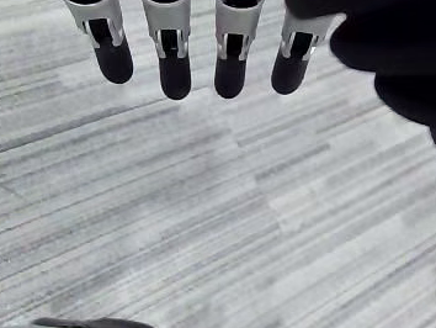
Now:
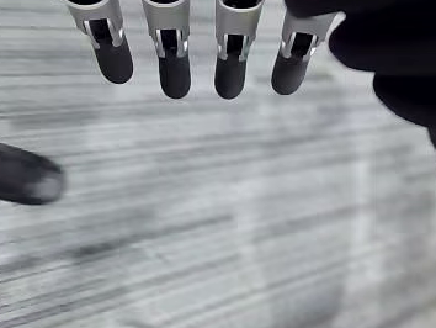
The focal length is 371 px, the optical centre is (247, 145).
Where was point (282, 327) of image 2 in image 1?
out of view
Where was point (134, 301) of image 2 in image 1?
out of view
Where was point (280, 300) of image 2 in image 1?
out of view
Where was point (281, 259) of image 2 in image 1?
out of view
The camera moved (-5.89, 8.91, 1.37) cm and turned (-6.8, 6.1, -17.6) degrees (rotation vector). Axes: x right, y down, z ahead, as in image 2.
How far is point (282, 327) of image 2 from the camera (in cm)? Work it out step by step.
Same point in image 1: out of view, so can't triangulate
Estimated depth ≈ 64.0 cm
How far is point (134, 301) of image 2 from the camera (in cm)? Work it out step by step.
Same point in image 1: out of view, so can't triangulate
Estimated depth ≈ 53.5 cm
